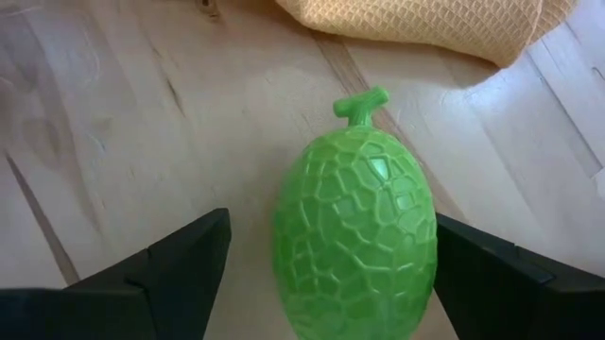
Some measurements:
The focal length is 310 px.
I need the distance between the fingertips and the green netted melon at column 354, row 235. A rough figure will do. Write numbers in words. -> Four centimetres.
